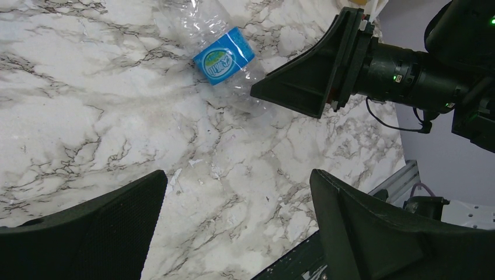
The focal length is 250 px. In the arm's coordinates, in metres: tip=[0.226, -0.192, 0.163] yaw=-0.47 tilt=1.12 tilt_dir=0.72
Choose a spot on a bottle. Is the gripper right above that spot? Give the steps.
Bottle: at (213, 43)
Going straight down, the gripper lands at: (151, 174)
Error right in the image ≈ 0.044 m
Error up in the image ≈ 0.140 m
Image right, in the arm's axes = (cos(yaw), sin(yaw)) = (cos(-0.47), sin(-0.47)) = (0.892, -0.453)
Image up, in the arm's axes = (-sin(yaw), cos(yaw)) = (0.453, 0.892)
Move = error right · image right + error up · image up = 0.044 · (0.892, -0.453) + 0.140 · (0.453, 0.892) = (0.103, 0.105) m
Goal = tip + move = (0.226, -0.192) + (0.103, 0.105) = (0.329, -0.087) m
Distance to move = √(0.103² + 0.105²) = 0.147 m
Lined up (within 0.02 m)? 0.147 ≥ 0.02, so no
